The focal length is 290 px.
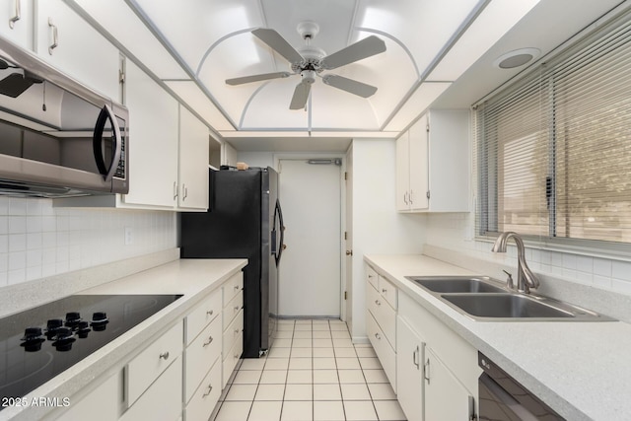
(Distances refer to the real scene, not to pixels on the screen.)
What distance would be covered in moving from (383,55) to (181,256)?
7.61 feet

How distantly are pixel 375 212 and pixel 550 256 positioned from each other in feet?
5.49

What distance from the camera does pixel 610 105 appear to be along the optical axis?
1.20 m

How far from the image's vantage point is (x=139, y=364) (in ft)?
3.32

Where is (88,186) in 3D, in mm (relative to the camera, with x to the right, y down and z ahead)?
(-837, -87, 1062)

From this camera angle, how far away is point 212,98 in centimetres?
215

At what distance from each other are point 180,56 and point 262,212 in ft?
4.40

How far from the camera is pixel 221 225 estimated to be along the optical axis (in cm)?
259

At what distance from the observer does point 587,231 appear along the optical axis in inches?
51.3

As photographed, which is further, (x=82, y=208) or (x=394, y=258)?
(x=394, y=258)

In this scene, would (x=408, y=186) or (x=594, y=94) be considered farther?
(x=408, y=186)

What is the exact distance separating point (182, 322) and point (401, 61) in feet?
6.98

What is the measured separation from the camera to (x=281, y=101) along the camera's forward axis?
8.95ft

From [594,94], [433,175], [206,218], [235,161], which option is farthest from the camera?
[235,161]

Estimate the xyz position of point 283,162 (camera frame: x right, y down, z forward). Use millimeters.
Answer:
(-407, -614, 3662)

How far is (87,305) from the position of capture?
4.14 feet

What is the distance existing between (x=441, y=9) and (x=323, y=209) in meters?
2.44

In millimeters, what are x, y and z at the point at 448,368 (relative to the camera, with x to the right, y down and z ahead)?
(548, 652, 1190)

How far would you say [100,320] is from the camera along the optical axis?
102cm

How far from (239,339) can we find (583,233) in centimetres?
236

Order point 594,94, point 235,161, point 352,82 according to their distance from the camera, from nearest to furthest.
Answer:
point 594,94 < point 352,82 < point 235,161

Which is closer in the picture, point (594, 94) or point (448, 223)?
point (594, 94)

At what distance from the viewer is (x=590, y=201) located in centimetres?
129
